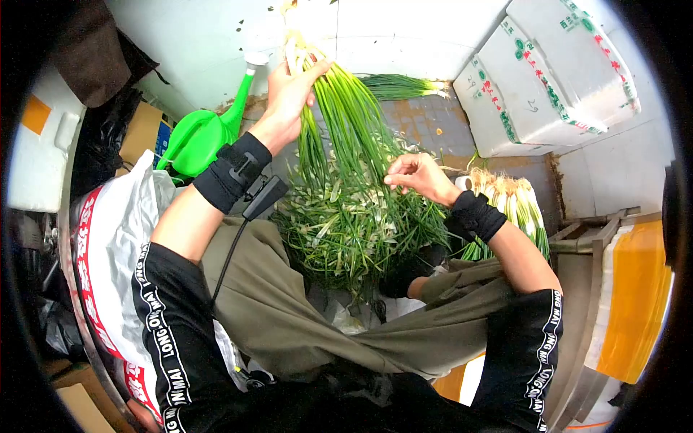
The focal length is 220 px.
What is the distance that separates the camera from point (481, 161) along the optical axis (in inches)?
33.56

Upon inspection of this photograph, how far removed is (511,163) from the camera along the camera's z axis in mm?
799

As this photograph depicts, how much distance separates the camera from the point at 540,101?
38.9 centimetres

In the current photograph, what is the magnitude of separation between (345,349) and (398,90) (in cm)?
94.6

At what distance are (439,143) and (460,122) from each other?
195 mm

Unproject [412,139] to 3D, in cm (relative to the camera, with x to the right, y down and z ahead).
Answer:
(27.6, -30.6, 82.2)

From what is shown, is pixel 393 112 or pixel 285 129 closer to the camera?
pixel 285 129

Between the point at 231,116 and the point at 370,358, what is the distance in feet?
2.55

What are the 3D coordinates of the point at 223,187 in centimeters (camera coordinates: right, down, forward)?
(-13.8, -3.3, 22.5)

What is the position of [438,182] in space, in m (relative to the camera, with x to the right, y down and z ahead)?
(0.162, -0.057, 0.350)

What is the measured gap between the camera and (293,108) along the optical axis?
0.791ft

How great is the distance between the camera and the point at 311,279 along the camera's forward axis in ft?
2.47

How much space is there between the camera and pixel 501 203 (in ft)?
2.01

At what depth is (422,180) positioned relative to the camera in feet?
1.22

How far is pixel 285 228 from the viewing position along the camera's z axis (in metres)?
0.76

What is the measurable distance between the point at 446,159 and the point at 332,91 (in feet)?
2.27

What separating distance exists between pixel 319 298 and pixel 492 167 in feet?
3.16

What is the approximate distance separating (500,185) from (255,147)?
0.76 metres

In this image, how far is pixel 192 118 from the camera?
1.746ft
